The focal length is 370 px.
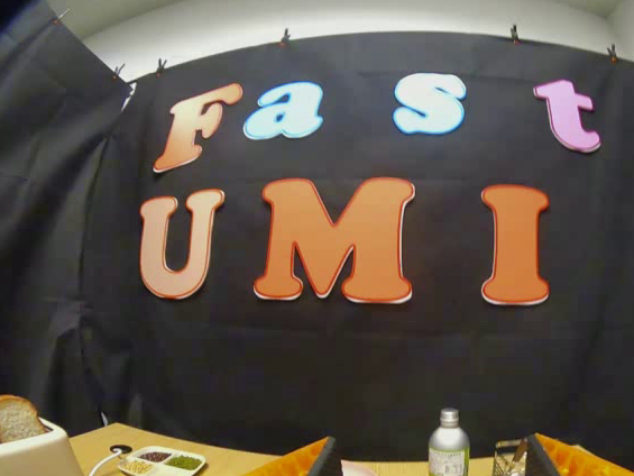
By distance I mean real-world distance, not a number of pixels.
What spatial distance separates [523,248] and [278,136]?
74.2cm

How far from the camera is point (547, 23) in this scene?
111.0 centimetres

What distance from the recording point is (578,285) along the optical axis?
68.7cm

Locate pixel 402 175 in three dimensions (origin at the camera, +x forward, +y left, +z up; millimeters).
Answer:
(882, -201, 179)

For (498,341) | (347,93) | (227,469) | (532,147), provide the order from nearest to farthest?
(227,469) < (498,341) < (532,147) < (347,93)

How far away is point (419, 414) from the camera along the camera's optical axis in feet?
2.321

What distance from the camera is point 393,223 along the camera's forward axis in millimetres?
845

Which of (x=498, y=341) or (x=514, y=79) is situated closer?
(x=498, y=341)

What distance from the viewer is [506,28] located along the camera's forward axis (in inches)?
44.30

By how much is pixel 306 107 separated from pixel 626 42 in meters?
1.399

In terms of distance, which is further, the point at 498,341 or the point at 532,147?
the point at 532,147

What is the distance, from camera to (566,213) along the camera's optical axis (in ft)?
2.439

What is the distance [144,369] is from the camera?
3.251ft

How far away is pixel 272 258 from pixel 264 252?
0.034m

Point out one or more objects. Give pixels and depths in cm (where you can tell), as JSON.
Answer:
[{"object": "bread slice", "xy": [15, 418]}, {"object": "small metal holder", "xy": [510, 472], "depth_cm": 38.9}]

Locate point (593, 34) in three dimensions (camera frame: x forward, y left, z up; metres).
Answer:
(1.039, -1.046, 1.121)

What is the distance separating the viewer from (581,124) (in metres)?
0.803

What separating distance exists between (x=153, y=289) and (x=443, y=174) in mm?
882
